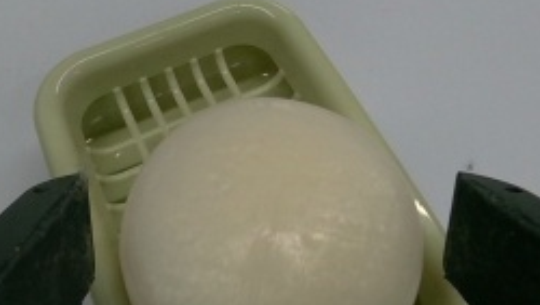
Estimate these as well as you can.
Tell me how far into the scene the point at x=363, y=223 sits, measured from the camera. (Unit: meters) 0.101 m
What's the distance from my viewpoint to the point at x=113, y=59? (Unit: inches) 5.4 in
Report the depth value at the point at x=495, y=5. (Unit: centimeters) 19.8 cm
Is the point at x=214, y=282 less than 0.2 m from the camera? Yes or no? Yes
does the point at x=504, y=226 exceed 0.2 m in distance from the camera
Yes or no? No
